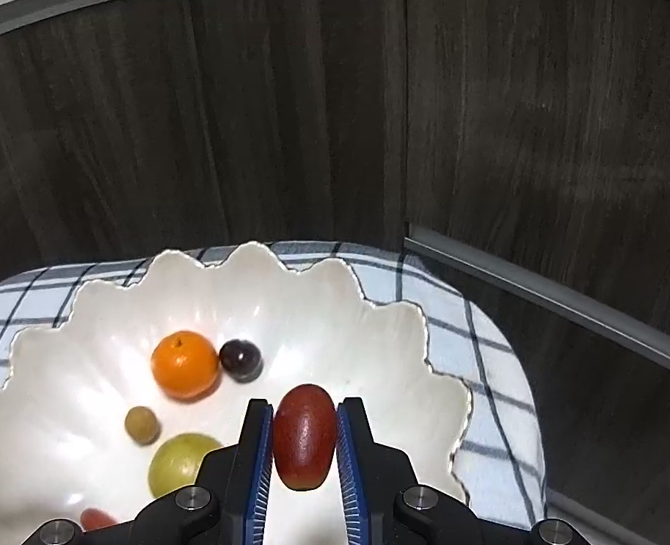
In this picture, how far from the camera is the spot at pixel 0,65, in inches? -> 16 inches
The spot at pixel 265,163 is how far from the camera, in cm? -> 67 centimetres
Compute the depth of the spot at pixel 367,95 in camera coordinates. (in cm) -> 48 centimetres
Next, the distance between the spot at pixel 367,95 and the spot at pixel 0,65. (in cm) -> 47 centimetres
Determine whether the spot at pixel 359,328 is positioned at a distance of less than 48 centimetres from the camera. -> yes
